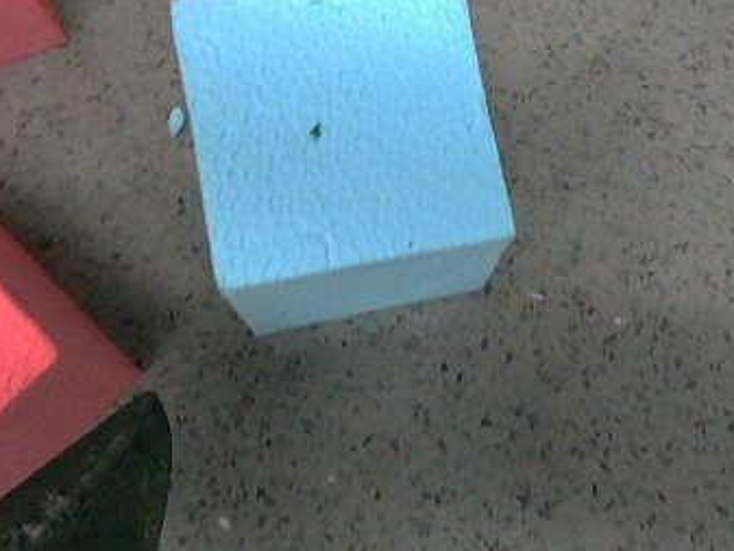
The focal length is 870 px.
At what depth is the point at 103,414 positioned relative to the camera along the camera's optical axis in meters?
0.208

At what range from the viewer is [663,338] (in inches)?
8.72

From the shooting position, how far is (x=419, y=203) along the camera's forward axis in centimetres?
15.9

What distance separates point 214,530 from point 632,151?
146mm

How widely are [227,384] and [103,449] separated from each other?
125mm

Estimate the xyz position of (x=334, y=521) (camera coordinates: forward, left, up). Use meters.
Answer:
(0.208, 0.007, -0.058)

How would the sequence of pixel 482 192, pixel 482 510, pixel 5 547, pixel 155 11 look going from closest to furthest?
pixel 5 547, pixel 482 192, pixel 482 510, pixel 155 11

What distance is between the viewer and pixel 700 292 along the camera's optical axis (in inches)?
8.84

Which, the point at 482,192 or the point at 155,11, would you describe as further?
the point at 155,11

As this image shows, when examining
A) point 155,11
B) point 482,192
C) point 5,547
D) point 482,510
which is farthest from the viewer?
point 155,11

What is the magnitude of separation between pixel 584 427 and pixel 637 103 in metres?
0.091

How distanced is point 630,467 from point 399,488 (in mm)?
58

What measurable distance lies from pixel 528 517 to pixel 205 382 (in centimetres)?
8.5

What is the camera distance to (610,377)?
0.219m

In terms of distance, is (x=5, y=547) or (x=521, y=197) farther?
(x=521, y=197)

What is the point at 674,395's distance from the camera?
21.8 centimetres

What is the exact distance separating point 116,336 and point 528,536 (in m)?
0.110

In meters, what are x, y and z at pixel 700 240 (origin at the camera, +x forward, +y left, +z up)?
(0.228, -0.090, 0.009)

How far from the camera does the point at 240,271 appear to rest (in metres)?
0.156

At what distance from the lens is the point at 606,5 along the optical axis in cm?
24.3

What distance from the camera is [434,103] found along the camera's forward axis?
16.4 cm

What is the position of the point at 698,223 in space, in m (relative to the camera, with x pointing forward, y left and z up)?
(0.229, -0.090, 0.014)

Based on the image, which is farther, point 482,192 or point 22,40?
point 22,40
